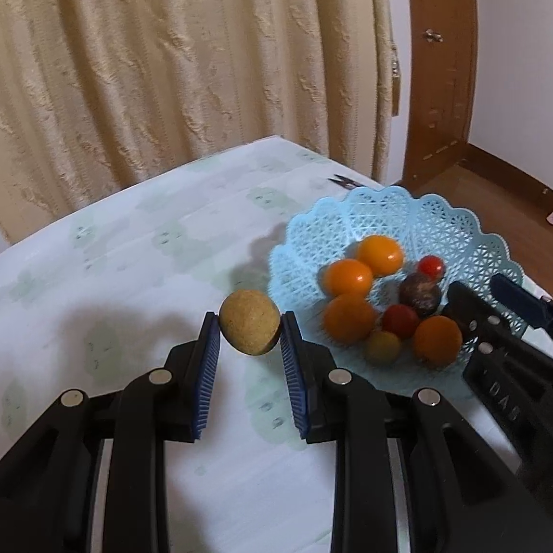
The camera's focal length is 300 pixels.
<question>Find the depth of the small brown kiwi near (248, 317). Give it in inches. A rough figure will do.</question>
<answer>4 inches.</answer>
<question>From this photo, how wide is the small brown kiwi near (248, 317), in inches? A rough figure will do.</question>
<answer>Approximately 1 inch.</answer>
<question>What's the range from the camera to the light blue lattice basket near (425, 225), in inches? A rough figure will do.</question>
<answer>Approximately 10 inches.</answer>
